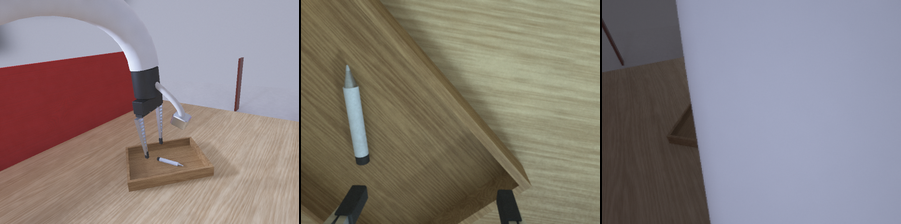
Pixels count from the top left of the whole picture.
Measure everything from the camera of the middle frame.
<question>Which way is the marker, left or right of the gripper jaws? Answer in a sentence.</question>
<answer>With the gripper as reference, the marker sits to the left.</answer>
<question>How far is the marker in front of your fingers, counting only the direction they point? No need to be exact. Answer in a sentence.</question>
<answer>Moving straight along its axis, the tool tip reaches the level of the marker after 9 cm.</answer>
